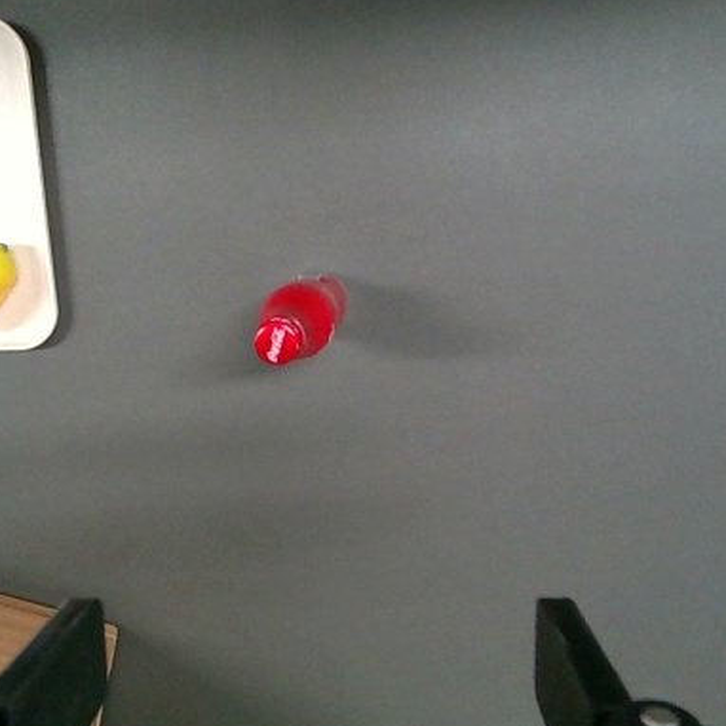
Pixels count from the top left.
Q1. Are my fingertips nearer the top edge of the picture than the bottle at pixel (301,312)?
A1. nope

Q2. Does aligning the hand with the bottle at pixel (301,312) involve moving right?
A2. nope

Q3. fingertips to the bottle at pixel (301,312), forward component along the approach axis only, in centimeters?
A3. approximately 31.0 centimeters

